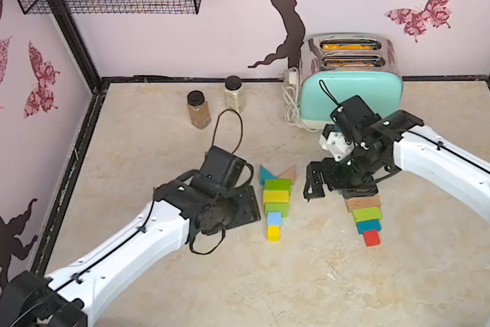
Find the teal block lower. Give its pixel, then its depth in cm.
(364, 226), 94.3 cm
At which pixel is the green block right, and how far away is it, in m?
(359, 214), 0.960 m
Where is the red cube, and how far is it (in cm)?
(372, 238), 92.7 cm
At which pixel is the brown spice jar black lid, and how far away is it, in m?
(201, 119), 1.096 m
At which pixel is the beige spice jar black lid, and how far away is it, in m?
(234, 90), 1.096 m
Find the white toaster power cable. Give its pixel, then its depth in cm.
(293, 110), 108.1 cm
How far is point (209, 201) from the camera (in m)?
0.601
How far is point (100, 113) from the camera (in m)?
1.178
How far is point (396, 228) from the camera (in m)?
0.948
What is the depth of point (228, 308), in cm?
84.6
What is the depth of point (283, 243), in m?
0.926
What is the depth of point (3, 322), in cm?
42.7
